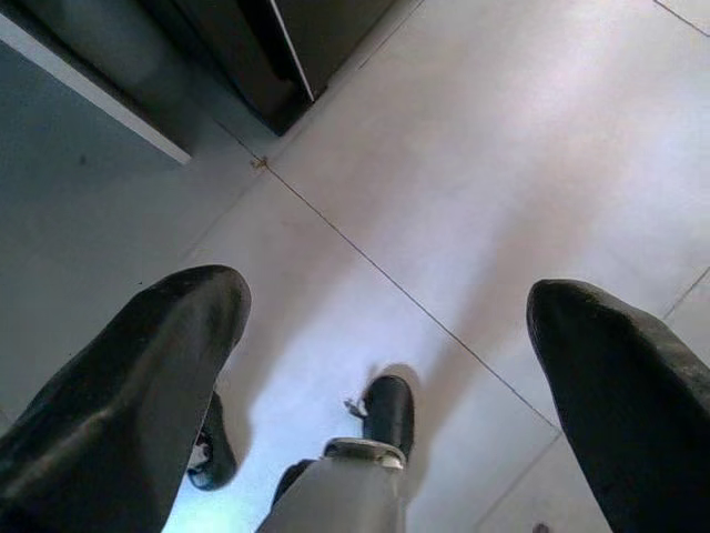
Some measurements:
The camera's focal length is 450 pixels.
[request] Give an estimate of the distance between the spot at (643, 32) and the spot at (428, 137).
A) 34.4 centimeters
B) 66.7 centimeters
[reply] A)
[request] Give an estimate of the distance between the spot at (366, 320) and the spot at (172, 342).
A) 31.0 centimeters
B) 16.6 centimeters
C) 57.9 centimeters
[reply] C)
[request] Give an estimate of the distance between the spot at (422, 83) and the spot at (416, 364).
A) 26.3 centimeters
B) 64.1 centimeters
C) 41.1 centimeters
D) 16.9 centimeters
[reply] C)
